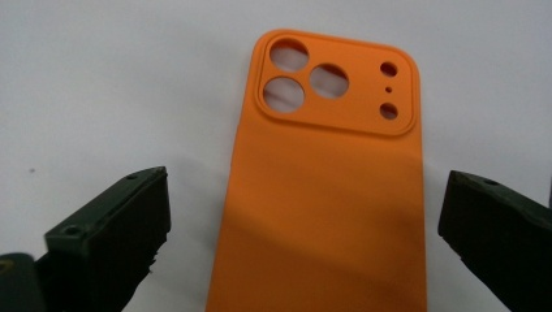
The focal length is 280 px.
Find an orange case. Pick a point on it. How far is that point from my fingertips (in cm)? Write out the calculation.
Where the fingertips would meet: pixel (298, 177), depth ~ 11.2 cm
Orange case: pixel (320, 250), depth ~ 11.2 cm
Ahead = object depth - fingertip depth = 11.2 - 11.2 = 0.0 cm
Right of the fingertips ~ 0.9 cm
Down from the fingertips ~ 2.9 cm
Total distance = sqrt(ahead**2 + right**2 + down**2) = sqrt(0.0**2 + 0.9**2 + 2.9**2) = 3.0 cm
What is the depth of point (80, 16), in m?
0.137
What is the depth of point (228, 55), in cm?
13.6
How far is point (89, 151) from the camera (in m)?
0.119
